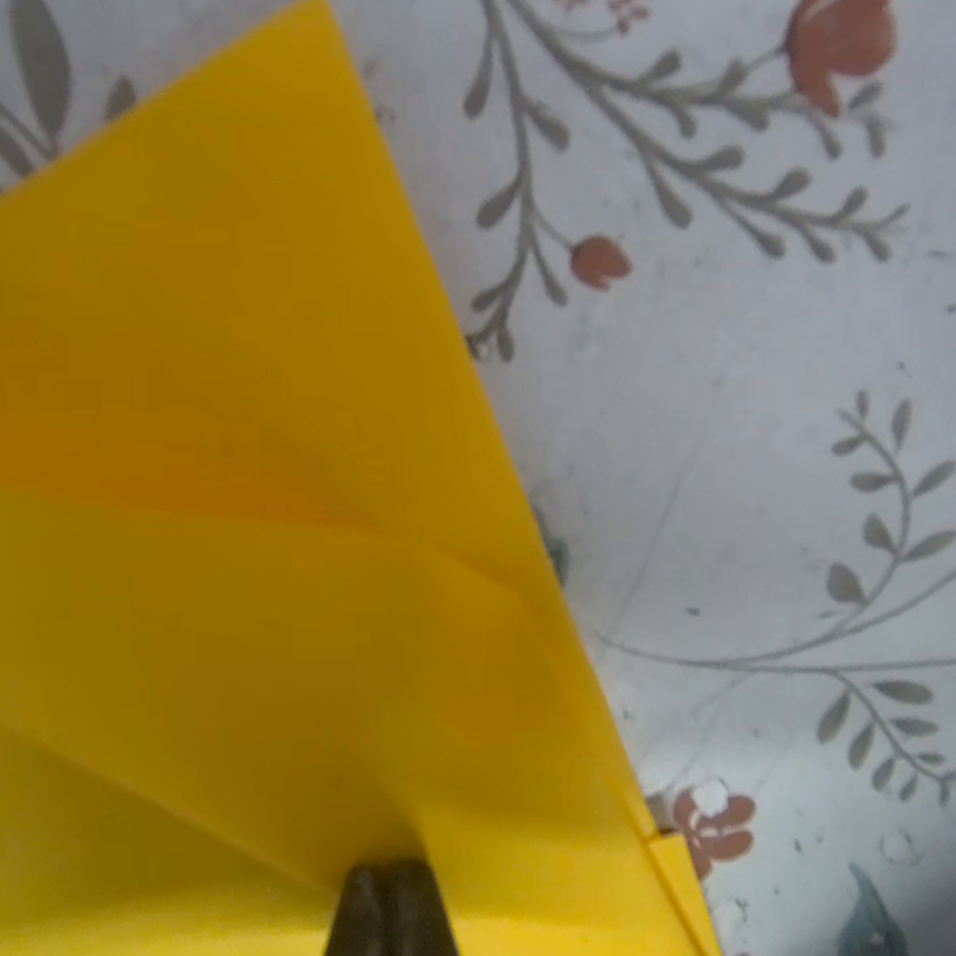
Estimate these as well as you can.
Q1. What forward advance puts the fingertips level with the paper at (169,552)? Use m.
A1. 0.006 metres forward.

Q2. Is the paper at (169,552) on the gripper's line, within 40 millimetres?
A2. No.

